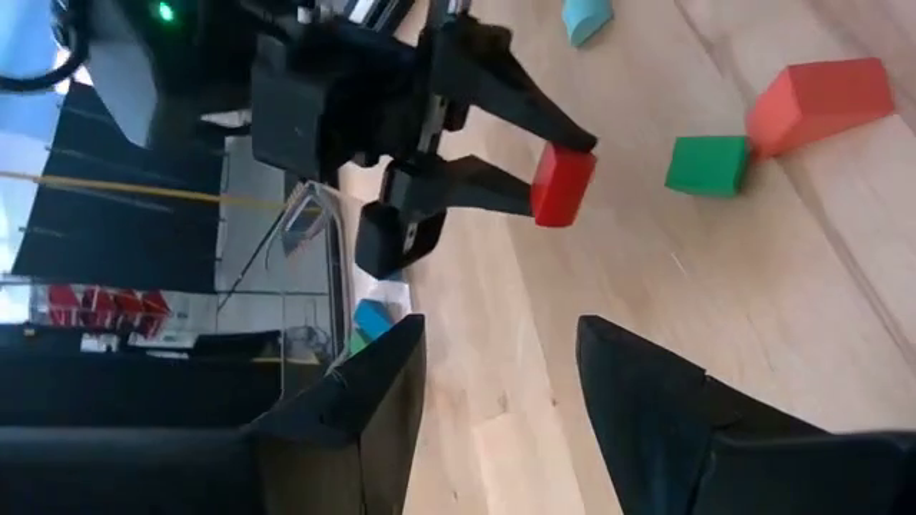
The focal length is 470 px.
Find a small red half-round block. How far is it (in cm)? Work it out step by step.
Pixel: (567, 166)
Edge pixels: (548, 226), (571, 151)
Size in pixels = sqrt((571 - 548)**2 + (226 - 151)**2) = 78 px
Actual size ~ 3.3 cm
Distance from the camera = focal length * actual size / size in pixels = 470 * 3.3 / 78 = 19.9 cm
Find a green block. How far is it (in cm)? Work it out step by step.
Pixel: (707, 169)
Edge pixels: (671, 162), (744, 167)
Size in pixels = sqrt((744 - 671)**2 + (167 - 162)**2) = 73 px
Actual size ~ 3.7 cm
Distance from the camera = focal length * actual size / size in pixels = 470 * 3.7 / 73 = 23.8 cm
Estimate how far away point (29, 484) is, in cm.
3.6
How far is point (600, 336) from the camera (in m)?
0.093
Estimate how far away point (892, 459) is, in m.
0.038
